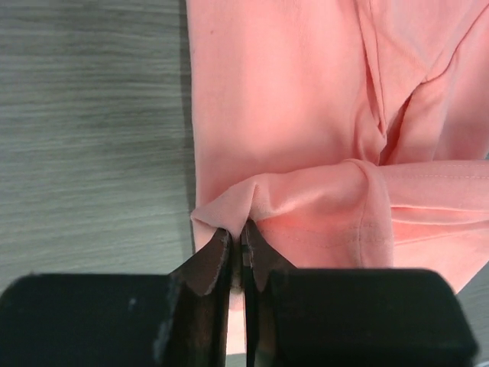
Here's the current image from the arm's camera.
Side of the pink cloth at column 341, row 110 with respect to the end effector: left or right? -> From what I can see, right.
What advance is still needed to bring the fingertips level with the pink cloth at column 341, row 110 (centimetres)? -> Approximately 5.1 centimetres.
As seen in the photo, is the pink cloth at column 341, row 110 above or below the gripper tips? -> The pink cloth at column 341, row 110 appears above the gripper tips in the photo.
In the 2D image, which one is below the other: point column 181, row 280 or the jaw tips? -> Point column 181, row 280 appears below the jaw tips in the 2D image.
